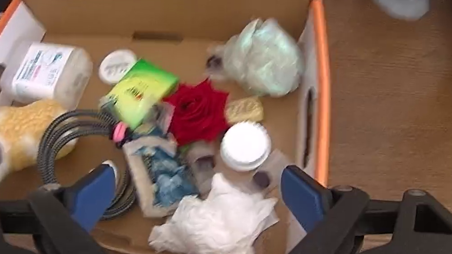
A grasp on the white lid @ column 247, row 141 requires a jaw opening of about 4.1 cm.
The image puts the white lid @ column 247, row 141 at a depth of 27.1 cm.
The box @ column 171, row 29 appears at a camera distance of 34.8 cm.
